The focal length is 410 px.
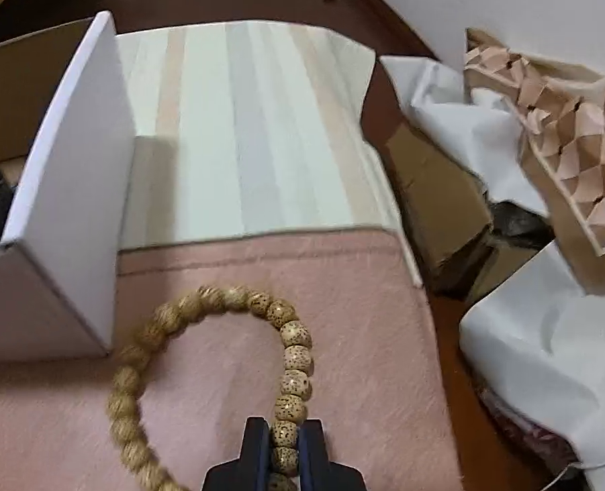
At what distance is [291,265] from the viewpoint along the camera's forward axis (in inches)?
6.16

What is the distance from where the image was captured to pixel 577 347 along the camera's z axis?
1.476 feet

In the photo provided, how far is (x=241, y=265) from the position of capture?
0.154 meters

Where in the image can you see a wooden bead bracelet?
(178, 341)

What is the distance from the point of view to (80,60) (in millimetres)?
111

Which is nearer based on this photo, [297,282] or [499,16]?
[297,282]

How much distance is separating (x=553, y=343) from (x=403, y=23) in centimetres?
107.4

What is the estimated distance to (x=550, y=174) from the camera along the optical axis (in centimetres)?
55.4

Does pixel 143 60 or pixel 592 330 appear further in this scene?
pixel 592 330

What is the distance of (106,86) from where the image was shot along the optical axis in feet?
0.450

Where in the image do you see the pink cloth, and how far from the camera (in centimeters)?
(17, 421), 11.0 centimeters

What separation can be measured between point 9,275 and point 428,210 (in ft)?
1.975

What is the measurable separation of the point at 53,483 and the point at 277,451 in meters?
0.077

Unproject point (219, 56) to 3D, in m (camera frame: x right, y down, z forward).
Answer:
(-0.050, -0.123, 0.242)

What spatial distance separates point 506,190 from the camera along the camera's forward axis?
0.554 metres

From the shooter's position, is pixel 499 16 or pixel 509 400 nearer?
pixel 509 400

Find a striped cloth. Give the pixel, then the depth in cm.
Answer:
(246, 126), 20.2 cm

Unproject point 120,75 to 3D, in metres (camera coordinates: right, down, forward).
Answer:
(-0.076, -0.077, 0.156)

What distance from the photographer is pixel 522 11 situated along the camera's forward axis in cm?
65.5

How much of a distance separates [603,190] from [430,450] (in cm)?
51.9
